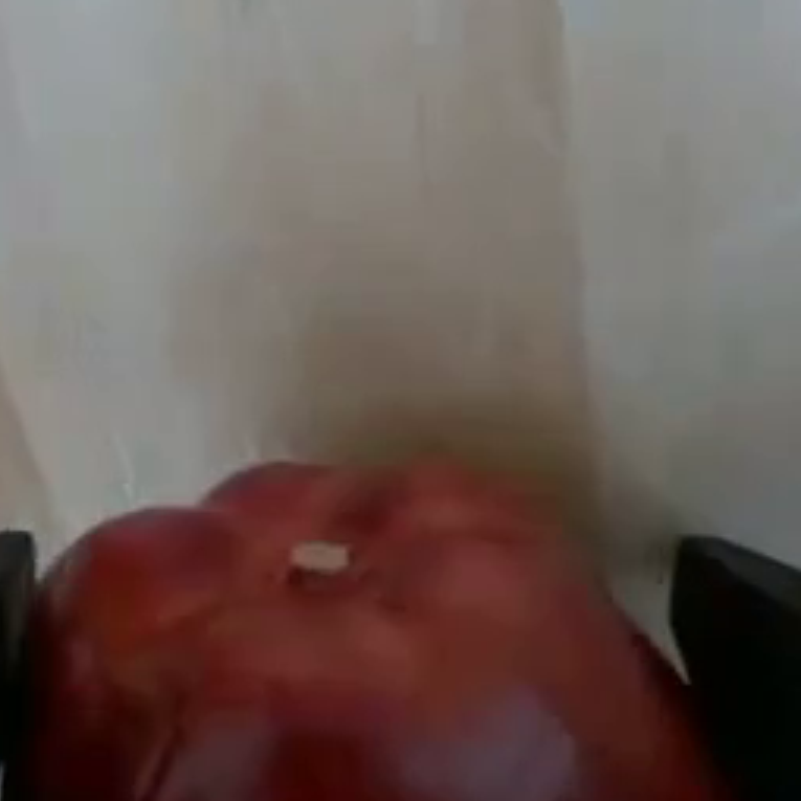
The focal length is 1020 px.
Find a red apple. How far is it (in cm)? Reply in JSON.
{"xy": [362, 761], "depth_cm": 7.1}
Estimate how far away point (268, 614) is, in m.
0.079
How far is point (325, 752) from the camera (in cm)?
7.1
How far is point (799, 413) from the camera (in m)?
0.100
